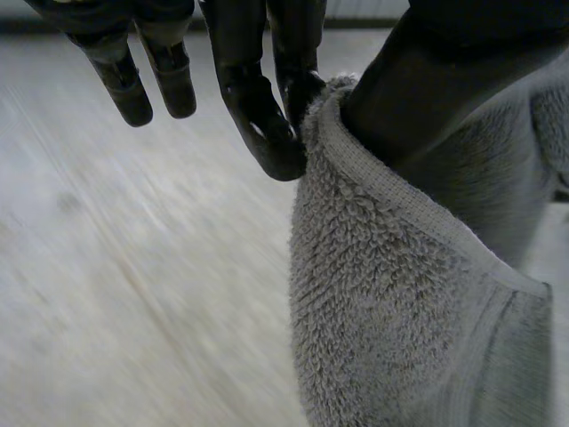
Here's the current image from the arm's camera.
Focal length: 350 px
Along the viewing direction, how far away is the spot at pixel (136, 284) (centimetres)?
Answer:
65.6 cm from the camera.
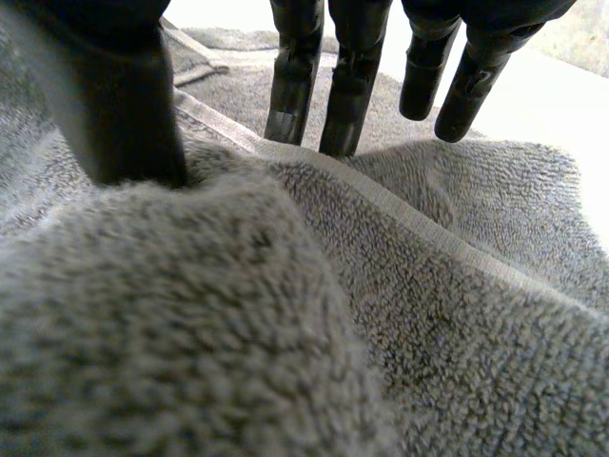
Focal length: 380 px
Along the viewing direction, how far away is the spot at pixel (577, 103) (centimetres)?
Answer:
39.5 cm from the camera.
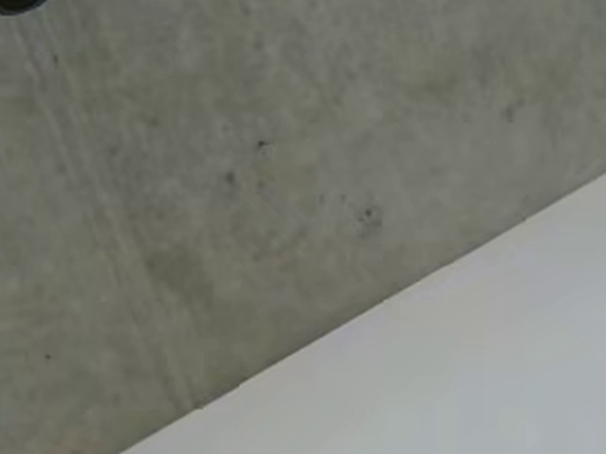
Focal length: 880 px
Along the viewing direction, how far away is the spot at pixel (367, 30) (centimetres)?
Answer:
76.7 cm from the camera.
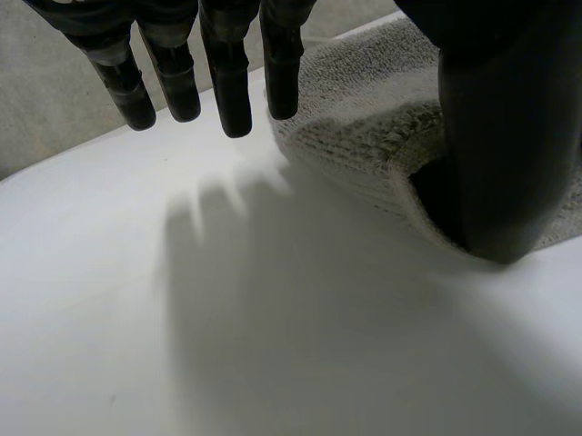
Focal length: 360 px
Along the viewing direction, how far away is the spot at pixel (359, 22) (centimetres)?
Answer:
64.8 cm from the camera.
